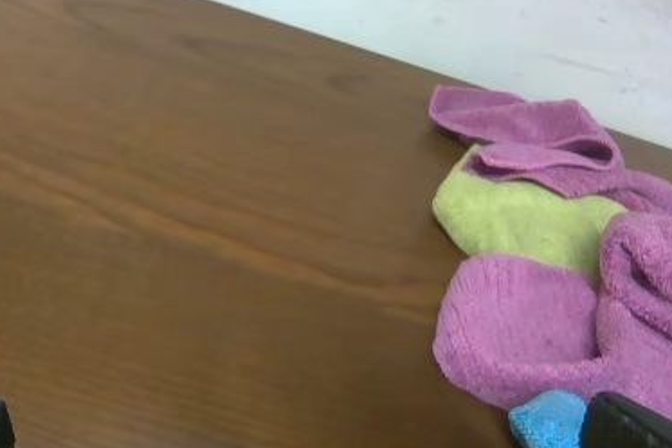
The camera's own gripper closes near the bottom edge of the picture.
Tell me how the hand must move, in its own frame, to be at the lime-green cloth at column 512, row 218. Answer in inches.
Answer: Move 5.7 inches right, 3.2 inches down and 10.9 inches forward.
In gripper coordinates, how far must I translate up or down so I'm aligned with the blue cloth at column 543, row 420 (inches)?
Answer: The gripper's vertical error to the blue cloth at column 543, row 420, expressed in its own frame, is 4.1 inches down.
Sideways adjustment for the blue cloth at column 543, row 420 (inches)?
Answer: That's 4.2 inches right.
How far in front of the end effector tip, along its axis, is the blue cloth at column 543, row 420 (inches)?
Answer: 4.6 inches in the pointing direction.
